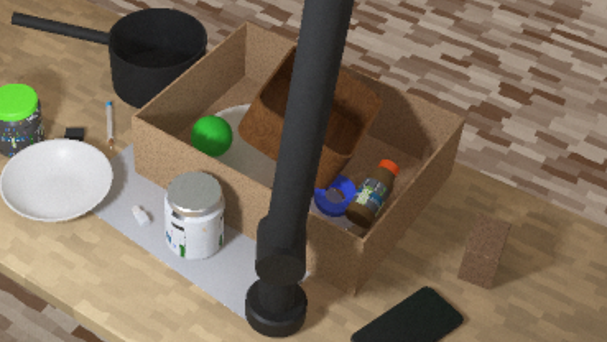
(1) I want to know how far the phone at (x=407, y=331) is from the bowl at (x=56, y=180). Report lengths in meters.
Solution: approximately 0.58 meters
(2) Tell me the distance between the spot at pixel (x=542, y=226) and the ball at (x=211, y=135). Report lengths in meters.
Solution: approximately 0.51 meters
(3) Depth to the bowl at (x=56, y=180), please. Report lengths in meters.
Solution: approximately 1.44 meters
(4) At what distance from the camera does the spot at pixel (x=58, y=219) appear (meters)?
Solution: approximately 1.34 meters
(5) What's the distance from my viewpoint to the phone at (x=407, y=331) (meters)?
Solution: approximately 1.30 meters
